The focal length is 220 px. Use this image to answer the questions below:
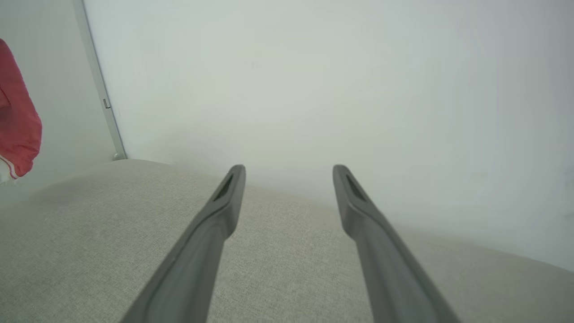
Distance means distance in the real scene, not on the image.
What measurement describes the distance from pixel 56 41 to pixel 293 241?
0.979 meters

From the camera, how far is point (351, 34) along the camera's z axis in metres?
0.471

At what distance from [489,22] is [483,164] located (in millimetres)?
282

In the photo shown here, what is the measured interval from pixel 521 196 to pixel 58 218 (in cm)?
92.7

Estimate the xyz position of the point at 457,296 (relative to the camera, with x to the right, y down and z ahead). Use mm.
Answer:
(225, 183, 277)

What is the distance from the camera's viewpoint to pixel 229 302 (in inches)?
10.02

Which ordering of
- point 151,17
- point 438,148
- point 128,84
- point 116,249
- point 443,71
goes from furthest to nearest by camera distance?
point 128,84 → point 151,17 → point 438,148 → point 443,71 → point 116,249

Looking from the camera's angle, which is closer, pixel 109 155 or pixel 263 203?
pixel 263 203

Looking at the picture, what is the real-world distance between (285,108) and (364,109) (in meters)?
0.199

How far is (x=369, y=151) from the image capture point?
0.544m

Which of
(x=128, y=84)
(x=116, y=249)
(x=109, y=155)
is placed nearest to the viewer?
(x=116, y=249)

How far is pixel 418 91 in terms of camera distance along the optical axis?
46.3 cm

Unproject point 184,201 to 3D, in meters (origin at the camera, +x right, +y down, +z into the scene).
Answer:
(-0.204, 0.085, 0.434)

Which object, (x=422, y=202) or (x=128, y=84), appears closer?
(x=422, y=202)

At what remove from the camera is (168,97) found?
2.361ft

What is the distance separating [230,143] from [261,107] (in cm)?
16.4

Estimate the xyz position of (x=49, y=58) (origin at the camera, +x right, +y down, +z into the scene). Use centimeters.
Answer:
(-76.9, -32.2, 65.8)

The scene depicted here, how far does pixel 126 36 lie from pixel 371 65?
2.536 ft

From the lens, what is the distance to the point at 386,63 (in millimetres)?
467

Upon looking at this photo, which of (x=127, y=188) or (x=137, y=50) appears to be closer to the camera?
(x=127, y=188)

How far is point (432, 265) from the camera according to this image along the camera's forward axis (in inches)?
12.73

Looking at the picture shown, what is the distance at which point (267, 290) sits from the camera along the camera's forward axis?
272 mm

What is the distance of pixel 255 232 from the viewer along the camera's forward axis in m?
0.364
